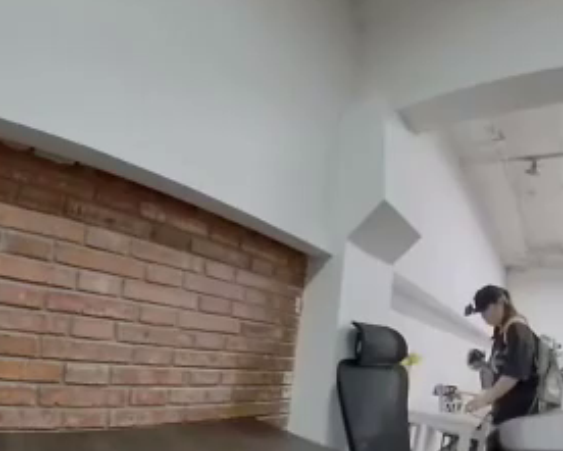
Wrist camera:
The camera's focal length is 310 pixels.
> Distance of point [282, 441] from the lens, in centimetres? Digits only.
71.1
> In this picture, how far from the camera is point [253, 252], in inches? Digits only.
44.0
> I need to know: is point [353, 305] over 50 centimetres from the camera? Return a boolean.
true
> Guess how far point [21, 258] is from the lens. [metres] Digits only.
0.606
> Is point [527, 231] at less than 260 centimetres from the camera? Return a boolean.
false
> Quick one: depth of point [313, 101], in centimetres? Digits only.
132.3
